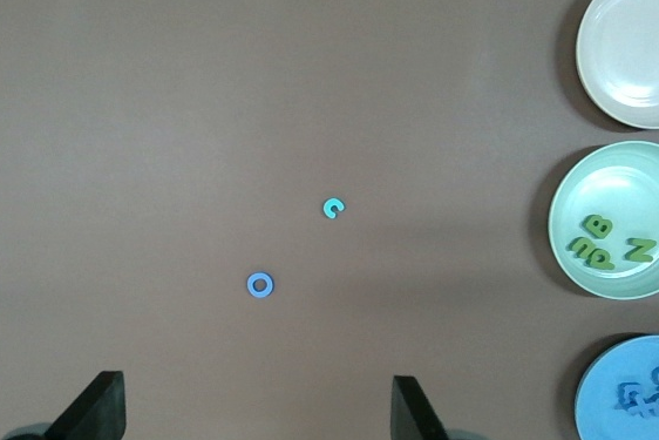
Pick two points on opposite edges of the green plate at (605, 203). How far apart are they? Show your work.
Actual size ≈ 18.8 cm
Opposite edges: (603, 147), (603, 296)
Size in the image = 296 − 147 = 149 px
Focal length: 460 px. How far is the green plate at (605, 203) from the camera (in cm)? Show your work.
Depth = focal length × actual size / size in the image = 460 × 18.8 / 149 = 58.0 cm
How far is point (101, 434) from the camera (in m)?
0.13
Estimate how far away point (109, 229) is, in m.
0.59
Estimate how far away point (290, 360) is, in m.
0.60
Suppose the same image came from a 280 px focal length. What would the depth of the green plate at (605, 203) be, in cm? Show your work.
Depth = focal length × actual size / size in the image = 280 × 18.8 / 149 = 35.3 cm
